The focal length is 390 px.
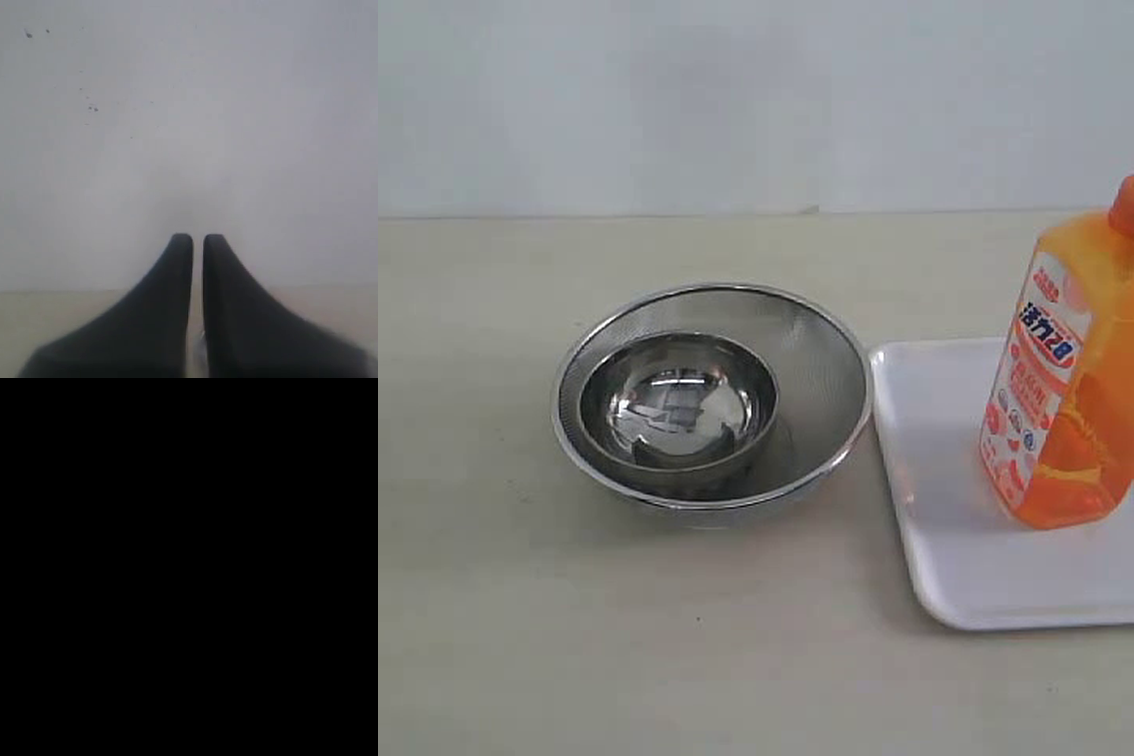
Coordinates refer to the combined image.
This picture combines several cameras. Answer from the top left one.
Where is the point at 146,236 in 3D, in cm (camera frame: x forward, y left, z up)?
(70.6, 7.7, -8.4)

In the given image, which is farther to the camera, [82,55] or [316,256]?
[316,256]

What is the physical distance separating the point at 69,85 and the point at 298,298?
0.577 meters

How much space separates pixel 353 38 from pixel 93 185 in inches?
20.79

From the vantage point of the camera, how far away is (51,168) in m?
0.626

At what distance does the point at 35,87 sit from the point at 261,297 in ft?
1.923

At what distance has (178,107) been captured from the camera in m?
0.659

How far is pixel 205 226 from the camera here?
2.415 feet

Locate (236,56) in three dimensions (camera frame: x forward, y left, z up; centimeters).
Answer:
(65.3, -8.0, 22.6)

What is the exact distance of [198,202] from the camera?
72.0 cm

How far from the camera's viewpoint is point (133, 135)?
65.2 centimetres

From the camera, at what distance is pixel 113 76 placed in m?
0.614

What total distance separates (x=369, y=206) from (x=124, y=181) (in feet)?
1.746

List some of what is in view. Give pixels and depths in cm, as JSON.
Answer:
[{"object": "blank wall", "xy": [206, 118], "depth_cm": 67.9}]

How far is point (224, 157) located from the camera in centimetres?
71.0

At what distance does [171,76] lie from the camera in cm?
63.8
